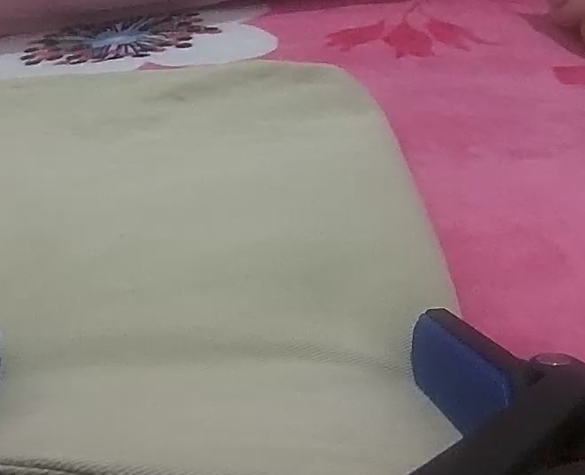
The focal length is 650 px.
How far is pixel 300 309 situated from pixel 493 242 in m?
0.086

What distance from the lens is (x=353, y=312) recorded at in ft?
0.487

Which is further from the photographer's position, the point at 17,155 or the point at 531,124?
the point at 531,124

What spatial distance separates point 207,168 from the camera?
0.672 feet

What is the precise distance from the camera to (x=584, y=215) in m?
0.223

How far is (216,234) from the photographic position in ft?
0.568

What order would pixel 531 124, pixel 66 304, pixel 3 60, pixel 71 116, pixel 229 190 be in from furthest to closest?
pixel 3 60 > pixel 531 124 > pixel 71 116 > pixel 229 190 > pixel 66 304

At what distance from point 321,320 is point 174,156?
90 mm

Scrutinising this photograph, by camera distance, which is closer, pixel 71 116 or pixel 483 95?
pixel 71 116

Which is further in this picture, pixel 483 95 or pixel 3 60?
pixel 3 60

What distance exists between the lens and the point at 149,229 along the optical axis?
0.175m

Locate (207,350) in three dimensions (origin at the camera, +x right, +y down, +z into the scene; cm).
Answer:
(-1.7, 2.4, 13.7)

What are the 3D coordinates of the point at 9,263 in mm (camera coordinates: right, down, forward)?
(-71, 8, 157)

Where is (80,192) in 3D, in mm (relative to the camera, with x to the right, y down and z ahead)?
(-63, -13, 189)

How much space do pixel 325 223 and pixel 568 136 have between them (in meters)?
0.176

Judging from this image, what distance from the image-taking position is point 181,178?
0.651 feet

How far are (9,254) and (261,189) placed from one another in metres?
0.075

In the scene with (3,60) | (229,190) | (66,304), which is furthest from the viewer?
(3,60)

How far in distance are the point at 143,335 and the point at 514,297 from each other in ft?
0.338

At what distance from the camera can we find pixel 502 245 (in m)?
0.205

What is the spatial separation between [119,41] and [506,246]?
0.341 metres

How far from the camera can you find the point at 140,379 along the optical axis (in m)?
0.128

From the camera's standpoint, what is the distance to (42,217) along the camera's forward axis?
0.177 meters
